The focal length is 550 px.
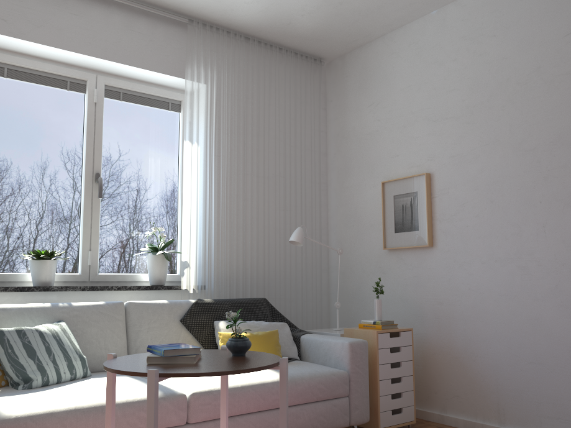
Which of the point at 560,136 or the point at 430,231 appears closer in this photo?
the point at 560,136

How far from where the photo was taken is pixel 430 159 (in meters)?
3.94

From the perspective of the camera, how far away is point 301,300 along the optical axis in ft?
14.5

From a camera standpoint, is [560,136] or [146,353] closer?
[146,353]

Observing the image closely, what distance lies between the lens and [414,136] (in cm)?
407

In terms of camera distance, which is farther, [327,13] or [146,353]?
[327,13]

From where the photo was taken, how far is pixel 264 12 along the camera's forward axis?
4.03 m

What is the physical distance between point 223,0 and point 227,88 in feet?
2.10

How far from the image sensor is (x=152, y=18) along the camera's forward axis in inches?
156

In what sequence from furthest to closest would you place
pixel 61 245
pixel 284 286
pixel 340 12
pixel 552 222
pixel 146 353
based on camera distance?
pixel 284 286 > pixel 340 12 > pixel 61 245 > pixel 552 222 > pixel 146 353

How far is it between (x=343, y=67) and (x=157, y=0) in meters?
1.67

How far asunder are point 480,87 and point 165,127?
229 centimetres

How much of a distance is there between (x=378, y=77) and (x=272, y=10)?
1013 millimetres

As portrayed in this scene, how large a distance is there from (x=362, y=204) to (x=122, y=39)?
2.17 meters

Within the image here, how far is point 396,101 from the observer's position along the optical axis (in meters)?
4.25

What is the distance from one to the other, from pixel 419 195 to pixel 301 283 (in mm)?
1185

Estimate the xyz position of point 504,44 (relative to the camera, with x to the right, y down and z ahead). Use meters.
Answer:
(1.40, -1.09, 3.54)

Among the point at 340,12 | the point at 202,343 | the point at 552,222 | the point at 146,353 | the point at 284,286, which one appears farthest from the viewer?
the point at 284,286

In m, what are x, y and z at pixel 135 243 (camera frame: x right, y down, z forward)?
(-1.08, 0.21, 3.98)

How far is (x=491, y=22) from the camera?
3.62 metres

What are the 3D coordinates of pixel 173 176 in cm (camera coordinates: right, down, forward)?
(-86, -29, 422)

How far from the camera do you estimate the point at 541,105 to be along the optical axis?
330cm

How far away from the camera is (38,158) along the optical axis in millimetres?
3649
